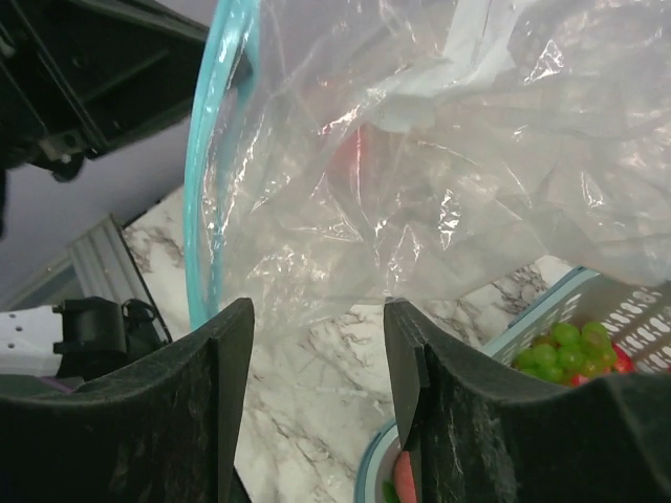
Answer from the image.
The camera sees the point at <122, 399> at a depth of 60 mm.
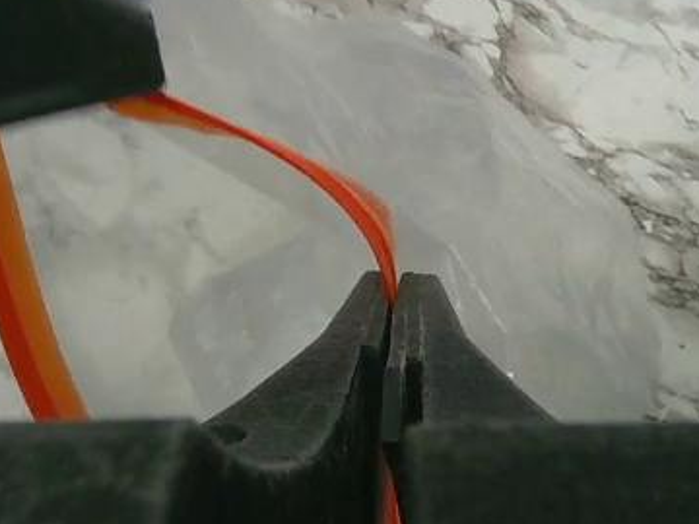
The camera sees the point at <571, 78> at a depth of 501 mm.
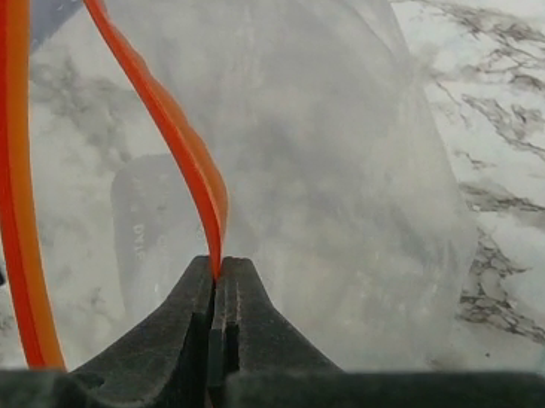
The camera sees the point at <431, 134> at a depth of 502 mm.
